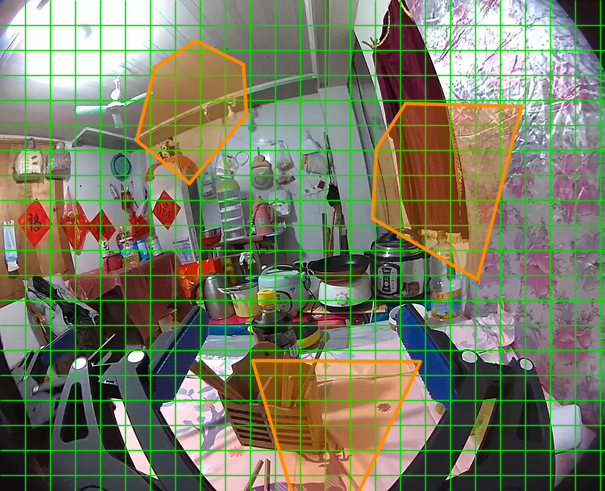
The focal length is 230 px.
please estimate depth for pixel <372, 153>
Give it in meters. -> From the lens, pixel <372, 153> is about 2.14 m away.
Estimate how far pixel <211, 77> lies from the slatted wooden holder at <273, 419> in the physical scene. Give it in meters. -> Going straight from the slatted wooden holder at <273, 419> to pixel <211, 77> covers 2.28 m.
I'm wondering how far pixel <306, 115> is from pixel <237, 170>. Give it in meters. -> The 3D distance between pixel <237, 170> and pixel <306, 115> comes to 0.99 m.
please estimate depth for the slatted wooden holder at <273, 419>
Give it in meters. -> In camera coordinates, the slatted wooden holder at <273, 419> has a depth of 0.27 m.
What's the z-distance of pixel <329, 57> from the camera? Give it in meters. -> Along the camera's viewing axis, pixel <329, 57> is 1.49 m out.
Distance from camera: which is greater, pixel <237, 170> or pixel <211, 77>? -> Comparing pixel <237, 170> with pixel <211, 77>, the object at greater depth is pixel <237, 170>.
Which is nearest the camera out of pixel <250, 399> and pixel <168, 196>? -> Looking at pixel <250, 399> and pixel <168, 196>, the camera sits closer to pixel <250, 399>.
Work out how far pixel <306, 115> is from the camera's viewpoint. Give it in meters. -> The camera is separated from pixel <306, 115> by 2.31 m.
